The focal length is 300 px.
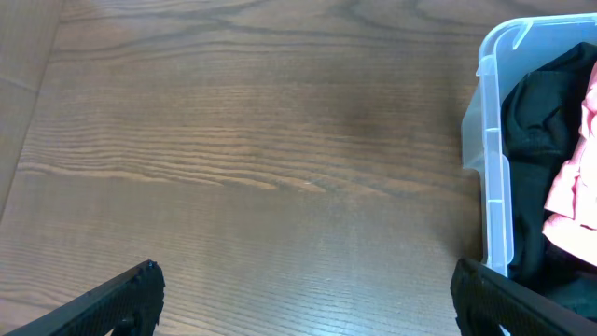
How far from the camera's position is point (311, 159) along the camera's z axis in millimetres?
382

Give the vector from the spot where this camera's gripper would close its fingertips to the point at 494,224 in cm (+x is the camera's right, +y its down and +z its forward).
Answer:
(13.0, 0.3, 10.4)

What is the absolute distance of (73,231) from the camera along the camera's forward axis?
45.2 centimetres

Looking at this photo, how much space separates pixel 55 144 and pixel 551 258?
0.673m

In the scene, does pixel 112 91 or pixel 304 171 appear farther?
pixel 112 91

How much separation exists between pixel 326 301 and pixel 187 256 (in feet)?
0.623

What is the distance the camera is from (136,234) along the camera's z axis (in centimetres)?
42.2

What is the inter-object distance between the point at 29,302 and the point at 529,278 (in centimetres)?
63.0

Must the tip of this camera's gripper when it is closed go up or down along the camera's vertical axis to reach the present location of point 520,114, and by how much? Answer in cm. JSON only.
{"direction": "up", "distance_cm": 8.1}

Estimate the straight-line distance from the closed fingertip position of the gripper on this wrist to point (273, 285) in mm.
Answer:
286

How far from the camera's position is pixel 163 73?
472 mm

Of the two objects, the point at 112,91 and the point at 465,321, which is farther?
the point at 112,91

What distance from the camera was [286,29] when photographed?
434 mm

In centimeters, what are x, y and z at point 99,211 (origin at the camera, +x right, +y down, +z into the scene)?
(-30.0, 6.4, 44.7)

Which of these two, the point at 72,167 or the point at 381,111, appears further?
the point at 72,167

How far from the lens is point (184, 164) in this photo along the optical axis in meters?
0.427

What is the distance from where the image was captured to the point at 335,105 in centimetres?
39.0

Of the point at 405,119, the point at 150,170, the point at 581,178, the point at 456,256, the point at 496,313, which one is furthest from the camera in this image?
the point at 150,170

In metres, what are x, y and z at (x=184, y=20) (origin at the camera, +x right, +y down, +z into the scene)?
(-0.189, -0.240, 0.486)

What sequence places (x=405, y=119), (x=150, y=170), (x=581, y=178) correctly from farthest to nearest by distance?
(x=150, y=170) → (x=405, y=119) → (x=581, y=178)

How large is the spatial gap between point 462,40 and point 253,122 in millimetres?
283

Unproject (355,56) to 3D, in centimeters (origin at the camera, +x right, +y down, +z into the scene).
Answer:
(7.2, -14.8, 39.8)

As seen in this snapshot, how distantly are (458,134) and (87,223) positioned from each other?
1.719 feet

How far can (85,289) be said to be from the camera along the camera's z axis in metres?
0.424

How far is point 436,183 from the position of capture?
340 millimetres

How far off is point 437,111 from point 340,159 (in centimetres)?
12.6

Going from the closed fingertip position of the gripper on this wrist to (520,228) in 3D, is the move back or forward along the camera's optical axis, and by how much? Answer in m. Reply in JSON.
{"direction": "forward", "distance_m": 0.156}
